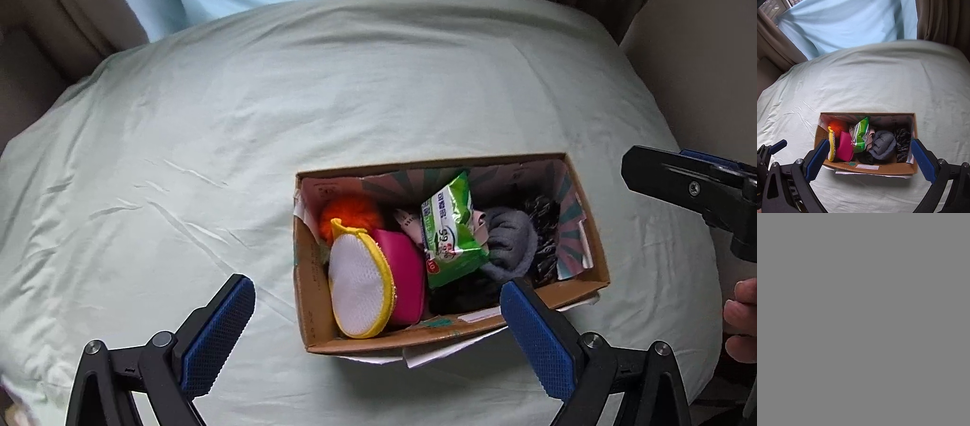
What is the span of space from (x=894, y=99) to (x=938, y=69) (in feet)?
1.010

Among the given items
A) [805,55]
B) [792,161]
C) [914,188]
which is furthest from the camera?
[805,55]

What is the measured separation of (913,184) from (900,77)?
433 millimetres

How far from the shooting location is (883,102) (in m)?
0.391

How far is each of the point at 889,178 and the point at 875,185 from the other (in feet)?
0.172

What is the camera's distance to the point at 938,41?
0.426m

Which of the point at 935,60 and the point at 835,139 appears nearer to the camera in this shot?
the point at 835,139

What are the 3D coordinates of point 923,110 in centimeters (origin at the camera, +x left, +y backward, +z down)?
(-22.4, -33.0, 1.2)

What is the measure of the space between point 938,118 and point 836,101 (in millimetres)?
445

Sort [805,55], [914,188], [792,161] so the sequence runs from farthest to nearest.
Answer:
[805,55] → [792,161] → [914,188]

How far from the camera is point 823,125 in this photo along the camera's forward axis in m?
0.334

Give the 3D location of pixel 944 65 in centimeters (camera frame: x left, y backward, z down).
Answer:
(-43.1, -37.1, -22.6)

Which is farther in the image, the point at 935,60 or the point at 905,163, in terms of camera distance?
the point at 935,60

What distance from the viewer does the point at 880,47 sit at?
1.662 feet

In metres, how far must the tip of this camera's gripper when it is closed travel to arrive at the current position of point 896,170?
0.165

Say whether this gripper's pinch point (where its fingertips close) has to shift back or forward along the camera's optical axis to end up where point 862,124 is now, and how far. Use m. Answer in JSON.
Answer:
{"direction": "forward", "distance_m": 0.162}

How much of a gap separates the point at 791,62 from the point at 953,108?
4.334ft

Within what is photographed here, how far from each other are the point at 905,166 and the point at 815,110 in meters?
0.465

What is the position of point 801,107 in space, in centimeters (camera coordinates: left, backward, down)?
(37.3, -52.3, 0.1)

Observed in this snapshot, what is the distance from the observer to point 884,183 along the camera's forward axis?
25.6cm

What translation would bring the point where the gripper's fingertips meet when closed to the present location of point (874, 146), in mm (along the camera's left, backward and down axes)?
(-22, -147, 72)

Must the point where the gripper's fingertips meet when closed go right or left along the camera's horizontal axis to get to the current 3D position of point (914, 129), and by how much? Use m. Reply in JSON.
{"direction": "right", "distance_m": 0.125}

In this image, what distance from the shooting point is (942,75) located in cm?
35.8

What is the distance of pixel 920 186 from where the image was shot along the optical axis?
21.0 centimetres

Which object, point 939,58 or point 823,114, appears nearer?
point 823,114

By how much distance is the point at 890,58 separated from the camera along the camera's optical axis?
18.96 inches

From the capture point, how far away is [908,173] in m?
0.179
